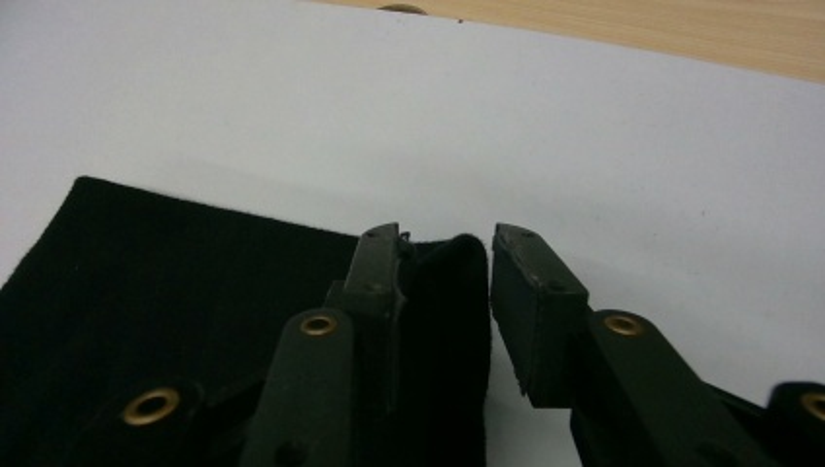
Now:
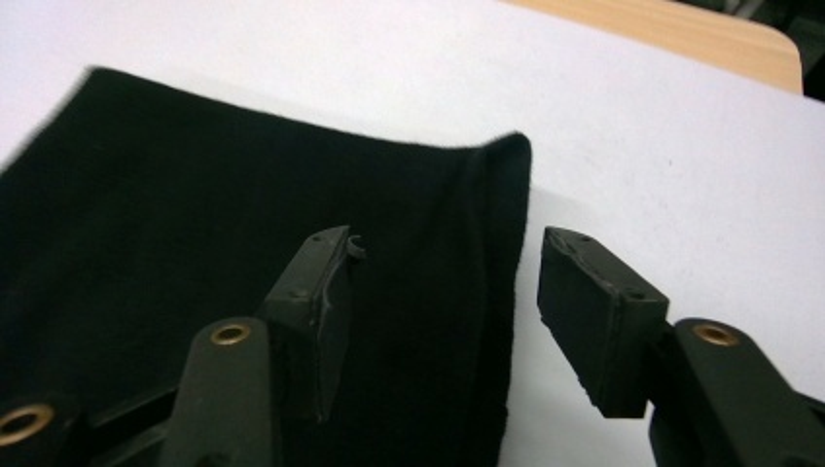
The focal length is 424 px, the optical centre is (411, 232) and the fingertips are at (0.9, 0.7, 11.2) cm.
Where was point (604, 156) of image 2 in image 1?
[618, 213]
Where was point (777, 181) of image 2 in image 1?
out of view
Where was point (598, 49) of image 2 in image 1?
[611, 70]
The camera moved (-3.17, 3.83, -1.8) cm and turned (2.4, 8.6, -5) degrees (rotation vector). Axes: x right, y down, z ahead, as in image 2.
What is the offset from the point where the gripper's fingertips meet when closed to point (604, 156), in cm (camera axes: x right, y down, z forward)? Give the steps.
In image 1: (618, 213)
Lens distortion: small
With the camera's turn undone = (618, 213) rotated by (-2.4, -8.6, 5) degrees = (544, 246)
Disparity in y = 246 - 156 = 90 px
Pixels from centre = 246 - 232 = 14 px
Depth = (focal length · move down - pixels from centre · move ahead) / disparity = (424 · 3.83 - 14 · (-1.8)) / 90 = (1623.92 - (-25.2)) / 90 = 1649.12 / 90 = 18.3 cm
Right of the camera = (x - centre x) · depth / focal length = (604 - 411) · 18.3 / 424 = 8.3 cm
Down from the camera = (y - centre y) · depth / focal length = (156 - 232) · 18.3 / 424 = -3.3 cm
From the fingertips = (right, down, depth) - fingertips = (8.3, -3.3, 18.3) - (0.9, 0.7, 11.2) = (7.4, -4.0, 7.1) cm
Would the fingertips close on that exact spot? no
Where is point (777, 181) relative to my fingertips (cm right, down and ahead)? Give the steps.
In image 1: out of view, so can't triangulate
Depth ≈ 18.1 cm
Right of the camera ≈ 15.8 cm
Down from the camera ≈ -2.2 cm
From the fingertips = (right, down, depth) - fingertips = (15.8, -2.2, 18.1) - (0.9, 0.7, 11.2) = (14.9, -2.9, 6.9) cm
Would the fingertips close on that exact spot? no
